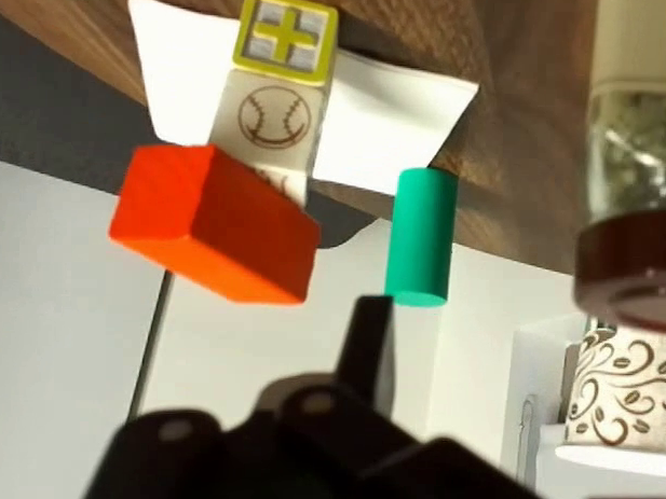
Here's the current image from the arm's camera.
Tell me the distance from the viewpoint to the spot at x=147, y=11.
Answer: Roughly 28.0 cm from the viewpoint.
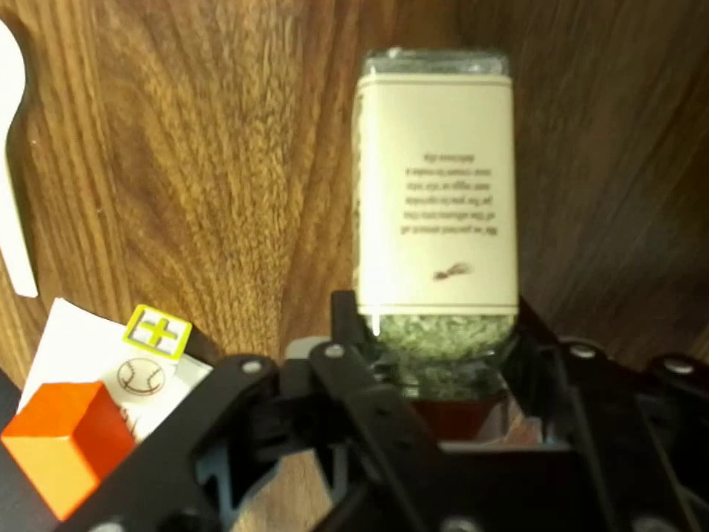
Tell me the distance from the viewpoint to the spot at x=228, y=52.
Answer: Roughly 19.5 cm from the viewpoint.
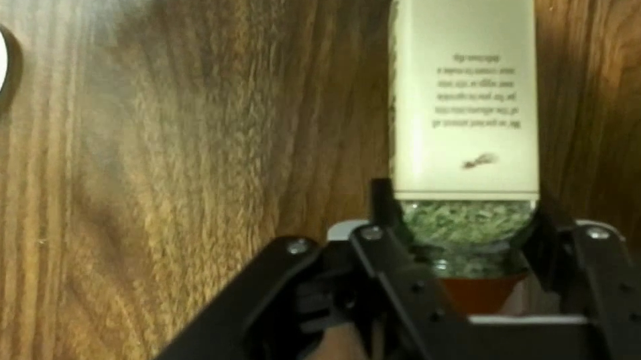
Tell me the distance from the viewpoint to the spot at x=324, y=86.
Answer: Roughly 20.9 cm from the viewpoint.
